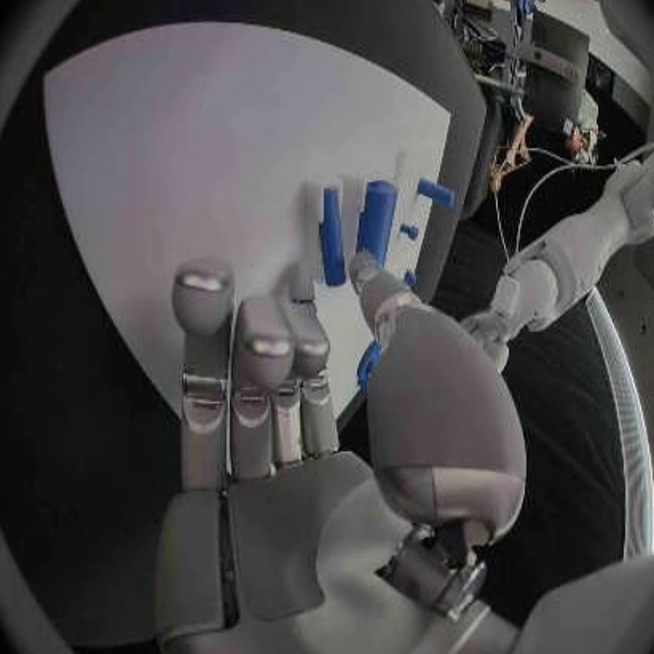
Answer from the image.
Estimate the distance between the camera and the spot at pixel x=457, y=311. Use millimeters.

Approximately 1231 mm.

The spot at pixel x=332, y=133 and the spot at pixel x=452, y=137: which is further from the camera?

The spot at pixel x=452, y=137.

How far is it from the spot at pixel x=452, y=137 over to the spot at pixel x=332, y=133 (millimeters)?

Approximately 300 mm.

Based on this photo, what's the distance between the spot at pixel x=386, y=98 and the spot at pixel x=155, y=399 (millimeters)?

Approximately 227 mm.

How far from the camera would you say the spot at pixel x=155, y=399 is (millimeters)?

Approximately 96 mm.

